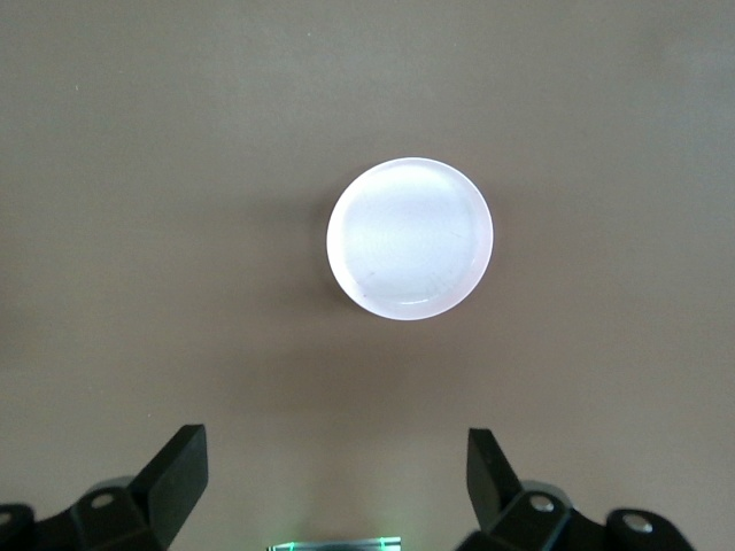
How wide must the gripper open to fit around the white plate (cm)? Answer in JSON.
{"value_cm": 18.7}
depth from camera for the white plate
Use cm. Answer in JSON.
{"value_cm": 51.0}
